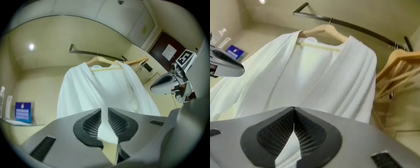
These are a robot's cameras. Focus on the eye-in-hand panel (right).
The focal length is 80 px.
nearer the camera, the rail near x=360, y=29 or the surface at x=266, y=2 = The rail near x=360, y=29.
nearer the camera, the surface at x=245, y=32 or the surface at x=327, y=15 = The surface at x=327, y=15.
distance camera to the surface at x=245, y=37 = 24.6 inches.
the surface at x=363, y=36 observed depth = 23.0 inches.
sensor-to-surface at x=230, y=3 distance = 12.9 inches.
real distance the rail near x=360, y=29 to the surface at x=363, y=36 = 10.2 inches.
